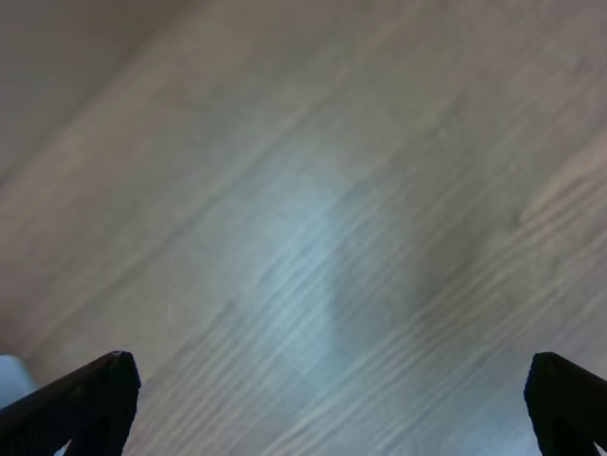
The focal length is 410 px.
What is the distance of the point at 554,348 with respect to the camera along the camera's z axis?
347 millimetres

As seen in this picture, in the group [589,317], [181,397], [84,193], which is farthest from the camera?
[84,193]

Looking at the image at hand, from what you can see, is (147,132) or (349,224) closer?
(349,224)

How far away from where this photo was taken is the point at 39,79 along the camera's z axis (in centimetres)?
37.5

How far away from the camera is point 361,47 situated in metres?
0.392

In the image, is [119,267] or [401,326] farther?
[119,267]

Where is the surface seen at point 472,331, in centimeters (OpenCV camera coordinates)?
(15.1, 9.2, 35.8)

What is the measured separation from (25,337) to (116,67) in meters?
0.284

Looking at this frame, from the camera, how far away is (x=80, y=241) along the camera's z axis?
0.418m

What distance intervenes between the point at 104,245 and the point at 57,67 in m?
0.167

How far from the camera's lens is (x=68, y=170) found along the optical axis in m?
0.425

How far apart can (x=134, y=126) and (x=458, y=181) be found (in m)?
0.321

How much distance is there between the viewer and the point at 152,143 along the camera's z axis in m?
0.415

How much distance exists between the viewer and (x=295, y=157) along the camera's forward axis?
39.3cm

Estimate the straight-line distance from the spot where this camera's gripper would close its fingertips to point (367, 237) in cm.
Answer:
28.9

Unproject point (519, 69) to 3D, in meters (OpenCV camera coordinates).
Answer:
(0.201, -0.148, 0.369)

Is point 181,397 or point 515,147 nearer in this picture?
point 515,147

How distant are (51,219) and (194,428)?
0.250 meters

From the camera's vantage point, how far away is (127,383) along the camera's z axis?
9.6 cm

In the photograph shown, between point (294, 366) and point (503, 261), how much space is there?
21.3cm

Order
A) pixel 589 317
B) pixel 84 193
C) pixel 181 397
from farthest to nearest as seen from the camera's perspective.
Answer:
pixel 84 193
pixel 181 397
pixel 589 317

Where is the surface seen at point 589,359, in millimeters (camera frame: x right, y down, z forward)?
(250, 114, 342)

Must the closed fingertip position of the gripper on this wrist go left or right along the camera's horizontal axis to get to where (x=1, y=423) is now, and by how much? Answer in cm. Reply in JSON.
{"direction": "left", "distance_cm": 5.1}

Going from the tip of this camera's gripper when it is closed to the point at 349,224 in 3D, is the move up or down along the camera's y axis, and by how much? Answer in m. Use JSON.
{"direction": "up", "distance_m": 0.037}

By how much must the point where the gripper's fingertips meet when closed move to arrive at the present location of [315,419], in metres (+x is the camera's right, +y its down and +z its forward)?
(0.007, 0.140, 0.278)

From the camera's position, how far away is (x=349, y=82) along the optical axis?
391mm

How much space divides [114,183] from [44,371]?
19.7 cm
